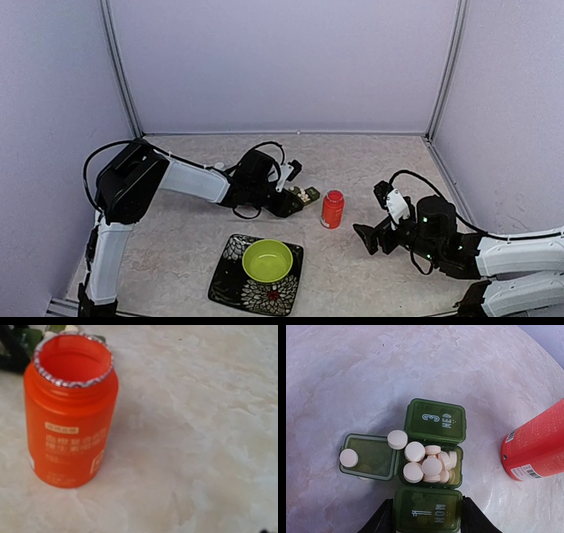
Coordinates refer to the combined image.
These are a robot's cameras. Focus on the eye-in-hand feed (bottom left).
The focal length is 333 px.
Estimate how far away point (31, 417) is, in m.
0.180
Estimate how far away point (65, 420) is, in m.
0.169
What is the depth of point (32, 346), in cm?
28.8
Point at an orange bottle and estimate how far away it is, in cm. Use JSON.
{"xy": [67, 423], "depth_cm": 17.0}
